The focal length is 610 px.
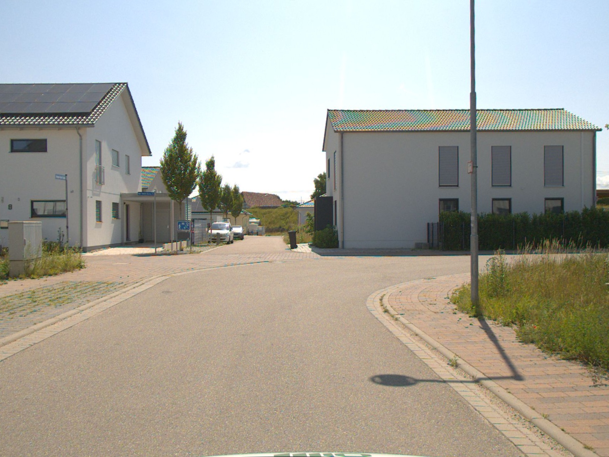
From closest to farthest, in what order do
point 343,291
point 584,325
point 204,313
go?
1. point 584,325
2. point 204,313
3. point 343,291

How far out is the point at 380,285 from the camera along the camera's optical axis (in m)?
16.5

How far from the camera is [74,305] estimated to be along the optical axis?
11033 millimetres

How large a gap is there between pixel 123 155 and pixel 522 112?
24138mm

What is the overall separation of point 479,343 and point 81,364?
491cm

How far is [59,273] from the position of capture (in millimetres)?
17255

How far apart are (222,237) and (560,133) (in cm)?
2664

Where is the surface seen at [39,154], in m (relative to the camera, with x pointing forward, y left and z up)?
(30.27, 13.20, 3.53)

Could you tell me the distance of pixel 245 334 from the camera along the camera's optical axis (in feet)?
28.4

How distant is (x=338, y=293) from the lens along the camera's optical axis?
14.5m

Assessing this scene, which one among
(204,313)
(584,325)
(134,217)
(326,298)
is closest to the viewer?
(584,325)

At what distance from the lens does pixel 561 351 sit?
7.38 metres

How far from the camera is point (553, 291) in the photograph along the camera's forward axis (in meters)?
10.6

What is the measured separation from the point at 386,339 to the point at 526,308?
2645 millimetres

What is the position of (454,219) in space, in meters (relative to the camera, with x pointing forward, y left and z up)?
(30.41, -7.36, 0.43)

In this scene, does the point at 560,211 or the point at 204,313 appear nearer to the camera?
the point at 204,313

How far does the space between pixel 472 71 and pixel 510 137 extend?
77.5 ft

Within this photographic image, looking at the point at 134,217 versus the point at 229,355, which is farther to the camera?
the point at 134,217

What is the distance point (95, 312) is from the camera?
10.6 m

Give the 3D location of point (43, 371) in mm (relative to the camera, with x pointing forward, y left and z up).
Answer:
(6291, 2690, -1401)

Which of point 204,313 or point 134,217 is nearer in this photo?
point 204,313

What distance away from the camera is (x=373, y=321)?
10303 millimetres

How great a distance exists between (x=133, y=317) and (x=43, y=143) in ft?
88.7
